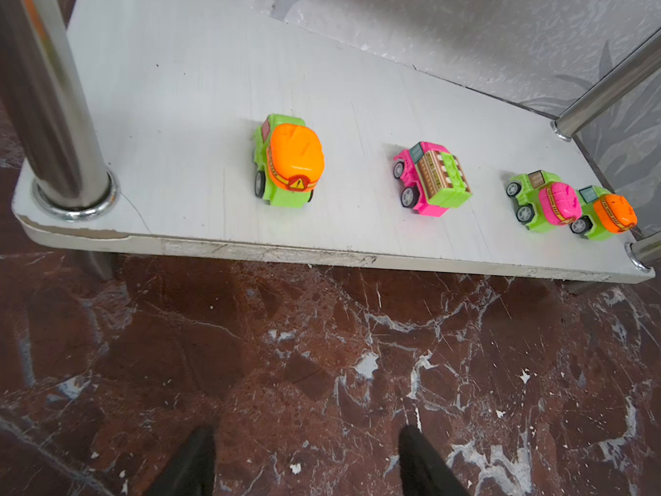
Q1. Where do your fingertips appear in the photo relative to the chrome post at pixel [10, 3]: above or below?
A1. below

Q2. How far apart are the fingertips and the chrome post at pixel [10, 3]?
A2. 5.1 inches

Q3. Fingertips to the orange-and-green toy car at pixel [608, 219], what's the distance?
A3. 12.4 inches

